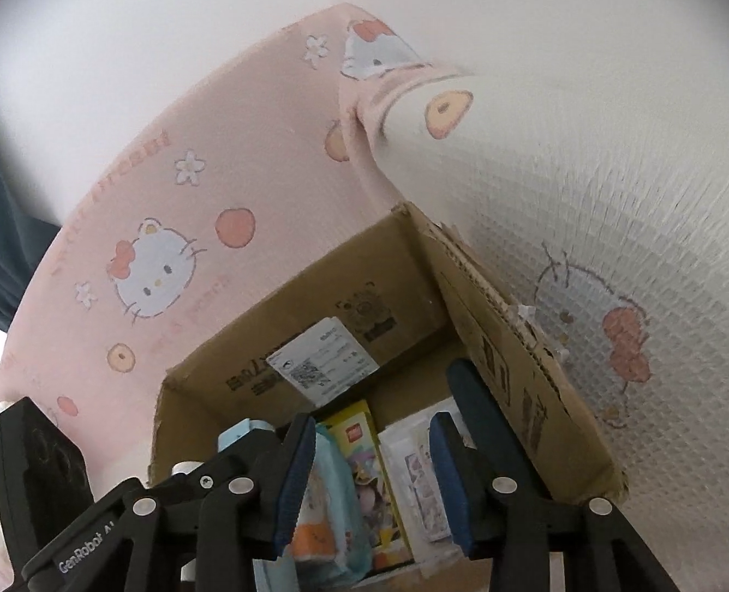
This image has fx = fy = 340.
Prompt: the depth at the surface at (350, 318)?
Response: 25.8 cm

Prompt: What is the direct line distance between the surface at (366, 241) and the surface at (229, 207)?
Response: 31.2 cm

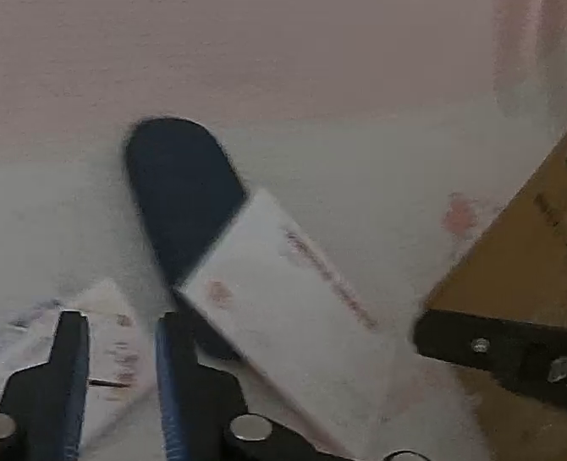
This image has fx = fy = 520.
Prompt: the depth at the surface at (522, 311)?
Response: 28.0 cm

Prompt: What is the direct line distance between the surface at (140, 136) and the surface at (124, 154)?
Response: 2.3 cm

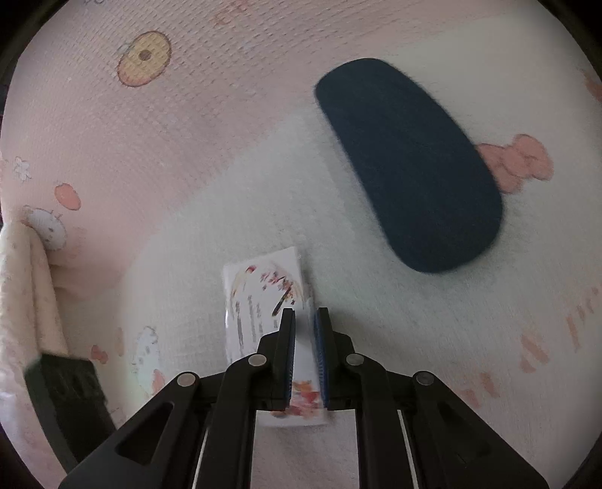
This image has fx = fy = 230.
Prompt: the depth at the surface at (348, 359)?
Response: 7.5 cm

Prompt: What is the direct line distance between the surface at (348, 359) and the surface at (275, 312)?
Response: 5.9 cm

